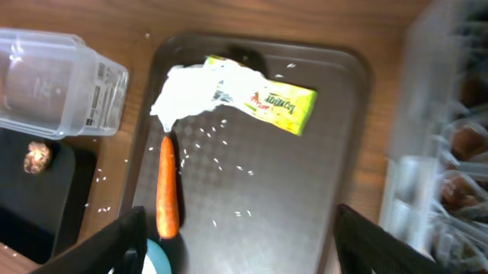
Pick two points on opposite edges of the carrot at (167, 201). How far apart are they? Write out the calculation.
Physical size ≈ 13.6 cm
Edge pixels: (167, 137), (167, 238)
Size in the image = 238 − 137 = 101 px
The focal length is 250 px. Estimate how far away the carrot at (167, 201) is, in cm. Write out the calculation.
Depth = focal length × physical size / size in the image = 250 × 13.6 / 101 = 33.7 cm
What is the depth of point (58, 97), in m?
0.435
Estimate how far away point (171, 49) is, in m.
0.369
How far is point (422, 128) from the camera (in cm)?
20.6
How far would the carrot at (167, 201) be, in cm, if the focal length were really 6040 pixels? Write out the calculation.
Depth = focal length × physical size / size in the image = 6040 × 13.6 / 101 = 813.3 cm
